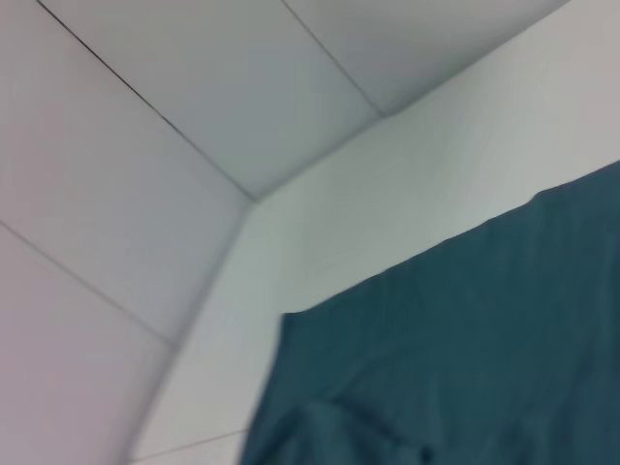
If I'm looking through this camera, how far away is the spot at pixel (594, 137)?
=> approx. 57.0 centimetres
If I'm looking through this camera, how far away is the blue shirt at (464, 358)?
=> approx. 49.5 centimetres
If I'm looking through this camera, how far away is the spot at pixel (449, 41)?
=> approx. 94.8 centimetres
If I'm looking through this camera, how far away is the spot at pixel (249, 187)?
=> approx. 133.1 centimetres
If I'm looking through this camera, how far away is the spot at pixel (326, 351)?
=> approx. 67.2 centimetres
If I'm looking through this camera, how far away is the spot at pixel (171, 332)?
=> approx. 111.2 centimetres
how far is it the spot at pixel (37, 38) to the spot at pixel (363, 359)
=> approx. 88.8 centimetres
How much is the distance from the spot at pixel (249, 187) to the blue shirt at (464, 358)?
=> approx. 90.5 centimetres
